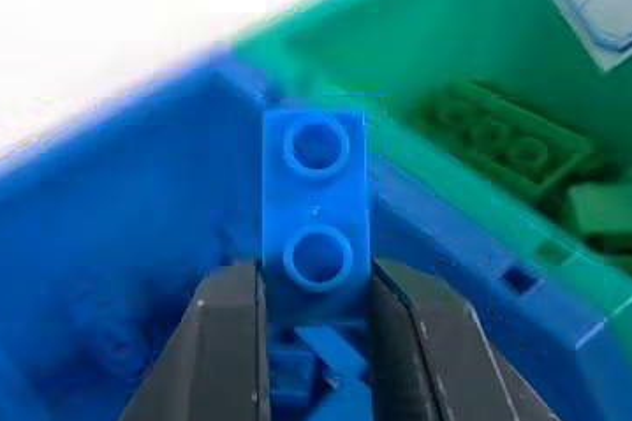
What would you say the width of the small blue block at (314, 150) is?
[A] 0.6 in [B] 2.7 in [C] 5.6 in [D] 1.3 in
A

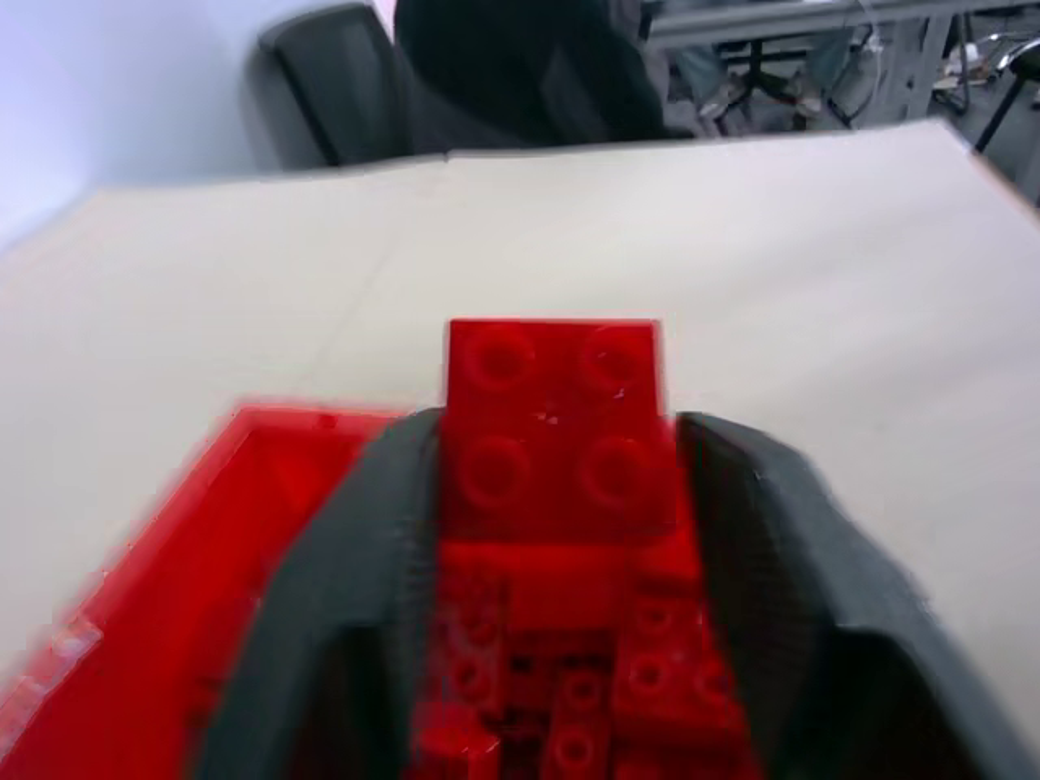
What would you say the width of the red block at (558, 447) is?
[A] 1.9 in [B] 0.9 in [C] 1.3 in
C

